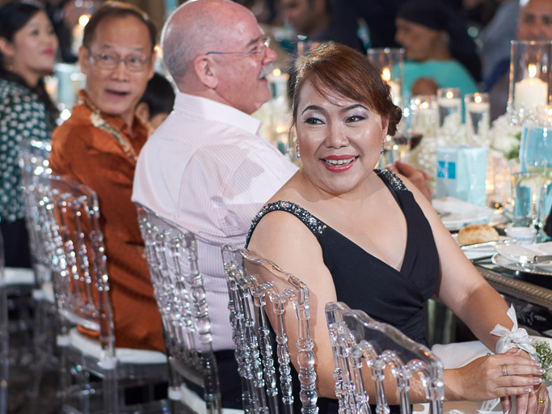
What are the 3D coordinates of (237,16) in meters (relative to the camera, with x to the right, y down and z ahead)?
(-0.11, -0.53, 2.58)

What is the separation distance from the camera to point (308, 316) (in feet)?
5.38

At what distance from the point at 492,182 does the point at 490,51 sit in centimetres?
385

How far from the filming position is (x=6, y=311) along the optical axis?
11.5ft

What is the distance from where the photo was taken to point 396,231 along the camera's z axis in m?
2.00

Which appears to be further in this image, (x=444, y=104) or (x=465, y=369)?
(x=444, y=104)

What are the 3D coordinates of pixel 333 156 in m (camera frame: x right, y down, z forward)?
(0.12, -0.10, 1.88)

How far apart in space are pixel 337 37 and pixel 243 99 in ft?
8.80

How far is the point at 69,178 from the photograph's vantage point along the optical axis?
8.76 feet

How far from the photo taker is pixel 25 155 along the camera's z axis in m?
3.03

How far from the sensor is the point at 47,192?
2766 millimetres

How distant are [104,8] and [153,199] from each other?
1009 millimetres

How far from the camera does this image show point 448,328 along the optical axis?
325 cm

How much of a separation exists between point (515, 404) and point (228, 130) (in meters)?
1.08

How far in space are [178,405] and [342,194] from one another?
2.76ft

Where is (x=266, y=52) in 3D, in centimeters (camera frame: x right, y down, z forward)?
(-3, -44, 263)

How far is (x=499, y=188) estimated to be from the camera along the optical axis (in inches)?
117

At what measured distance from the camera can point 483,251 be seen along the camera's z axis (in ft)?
7.97

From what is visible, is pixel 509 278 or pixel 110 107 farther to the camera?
pixel 110 107

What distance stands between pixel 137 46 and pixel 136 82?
0.13 meters

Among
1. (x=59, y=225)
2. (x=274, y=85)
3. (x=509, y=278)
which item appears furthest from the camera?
(x=274, y=85)

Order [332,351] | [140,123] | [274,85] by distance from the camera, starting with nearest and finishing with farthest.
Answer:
[332,351] < [140,123] < [274,85]
